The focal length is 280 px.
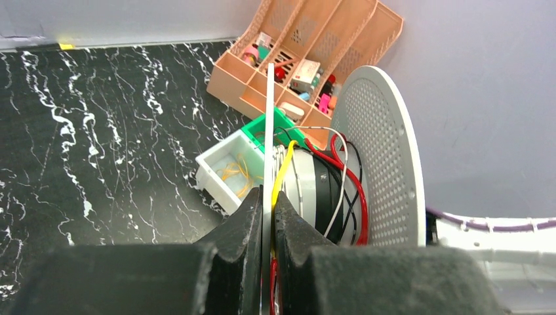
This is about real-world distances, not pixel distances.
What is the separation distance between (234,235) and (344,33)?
32.16 inches

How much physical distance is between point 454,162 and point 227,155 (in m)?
0.569

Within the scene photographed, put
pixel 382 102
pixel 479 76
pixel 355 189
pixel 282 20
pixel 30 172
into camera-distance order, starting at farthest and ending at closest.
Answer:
pixel 282 20 → pixel 479 76 → pixel 30 172 → pixel 355 189 → pixel 382 102

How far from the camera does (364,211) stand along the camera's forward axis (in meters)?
0.162

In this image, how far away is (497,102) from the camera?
611 millimetres

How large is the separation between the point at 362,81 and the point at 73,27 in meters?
0.670

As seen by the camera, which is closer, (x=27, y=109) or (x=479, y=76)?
(x=27, y=109)

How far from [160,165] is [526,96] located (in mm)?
755

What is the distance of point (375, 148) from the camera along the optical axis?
157 mm

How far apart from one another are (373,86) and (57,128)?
0.568 m

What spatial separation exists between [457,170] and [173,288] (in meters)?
0.838

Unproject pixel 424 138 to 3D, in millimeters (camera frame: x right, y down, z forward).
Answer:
(407, -57, 757)

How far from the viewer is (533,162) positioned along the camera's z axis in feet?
1.947

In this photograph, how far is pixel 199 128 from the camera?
63.8cm

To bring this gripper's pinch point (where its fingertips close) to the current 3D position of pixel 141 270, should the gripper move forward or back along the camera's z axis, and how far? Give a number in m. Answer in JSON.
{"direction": "back", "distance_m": 0.118}

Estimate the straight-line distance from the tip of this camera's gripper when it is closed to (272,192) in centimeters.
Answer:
2.3

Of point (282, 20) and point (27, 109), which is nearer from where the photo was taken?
point (27, 109)

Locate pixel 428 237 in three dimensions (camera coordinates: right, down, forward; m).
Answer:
(0.231, 0.115, 0.417)

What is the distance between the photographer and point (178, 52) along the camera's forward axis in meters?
0.721

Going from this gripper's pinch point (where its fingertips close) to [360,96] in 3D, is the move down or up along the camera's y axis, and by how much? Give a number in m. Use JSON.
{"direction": "up", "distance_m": 0.058}

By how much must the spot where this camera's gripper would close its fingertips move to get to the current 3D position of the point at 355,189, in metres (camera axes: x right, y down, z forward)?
(0.053, 0.000, 0.023)

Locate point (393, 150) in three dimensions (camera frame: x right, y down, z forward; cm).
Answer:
(5.9, -0.5, 13.9)

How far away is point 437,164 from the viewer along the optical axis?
2.459ft

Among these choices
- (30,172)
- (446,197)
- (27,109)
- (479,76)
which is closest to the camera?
(30,172)

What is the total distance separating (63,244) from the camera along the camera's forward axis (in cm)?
43.3

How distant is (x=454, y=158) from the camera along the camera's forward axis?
71.4cm
